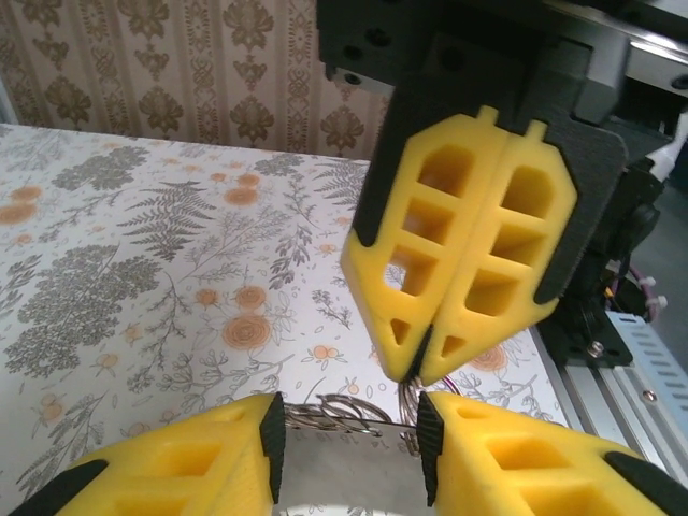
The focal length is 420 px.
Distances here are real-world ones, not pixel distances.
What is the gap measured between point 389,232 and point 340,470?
0.755 ft

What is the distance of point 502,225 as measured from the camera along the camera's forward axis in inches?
3.61

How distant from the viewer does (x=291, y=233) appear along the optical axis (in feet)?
1.527

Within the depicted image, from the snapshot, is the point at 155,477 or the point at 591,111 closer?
the point at 155,477

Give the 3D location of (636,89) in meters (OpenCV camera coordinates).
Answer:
(0.078, -0.046, 0.112)

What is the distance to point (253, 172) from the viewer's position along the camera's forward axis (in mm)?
563

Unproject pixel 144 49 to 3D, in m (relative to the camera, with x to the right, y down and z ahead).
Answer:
(-0.289, -0.297, 0.590)

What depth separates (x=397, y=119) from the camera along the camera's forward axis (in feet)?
0.288

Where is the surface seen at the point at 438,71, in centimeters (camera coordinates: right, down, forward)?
(1.9, -4.0, 9.0)

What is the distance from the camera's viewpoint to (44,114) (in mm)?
655

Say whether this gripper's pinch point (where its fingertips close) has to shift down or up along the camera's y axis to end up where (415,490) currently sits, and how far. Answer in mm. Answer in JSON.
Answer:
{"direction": "down", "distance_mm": 114}

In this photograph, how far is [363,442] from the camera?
11.17 inches

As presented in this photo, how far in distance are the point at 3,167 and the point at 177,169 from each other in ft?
0.670

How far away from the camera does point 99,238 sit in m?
0.426

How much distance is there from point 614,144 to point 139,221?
464mm

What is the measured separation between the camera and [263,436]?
7.6cm

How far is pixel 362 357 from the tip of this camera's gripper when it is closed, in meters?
0.255

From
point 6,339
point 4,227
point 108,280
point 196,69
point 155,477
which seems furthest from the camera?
point 196,69

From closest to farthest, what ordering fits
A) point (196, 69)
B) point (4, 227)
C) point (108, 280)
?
point (108, 280)
point (4, 227)
point (196, 69)

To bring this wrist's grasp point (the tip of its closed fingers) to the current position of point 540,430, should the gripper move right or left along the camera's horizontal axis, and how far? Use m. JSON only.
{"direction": "right", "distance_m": 0.031}

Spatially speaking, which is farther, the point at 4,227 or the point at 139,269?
the point at 4,227

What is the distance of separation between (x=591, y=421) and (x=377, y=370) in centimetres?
16.8

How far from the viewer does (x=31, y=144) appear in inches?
22.10

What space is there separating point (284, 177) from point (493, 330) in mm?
495

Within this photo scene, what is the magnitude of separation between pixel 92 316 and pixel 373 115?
46.8 cm

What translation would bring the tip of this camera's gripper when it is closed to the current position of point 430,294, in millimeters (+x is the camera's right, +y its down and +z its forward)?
(17, -26, 1)

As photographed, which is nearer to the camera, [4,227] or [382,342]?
[382,342]
